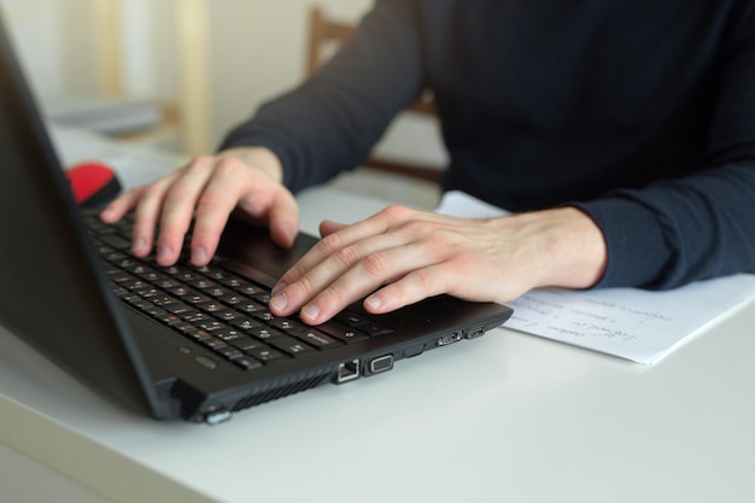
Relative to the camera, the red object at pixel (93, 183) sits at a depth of 4.2 ft.
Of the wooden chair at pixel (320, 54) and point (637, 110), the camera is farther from the wooden chair at pixel (320, 54).
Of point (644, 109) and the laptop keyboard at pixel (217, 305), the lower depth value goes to the laptop keyboard at pixel (217, 305).
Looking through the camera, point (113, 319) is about 2.6 ft away.
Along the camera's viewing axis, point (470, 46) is 5.0 ft out.
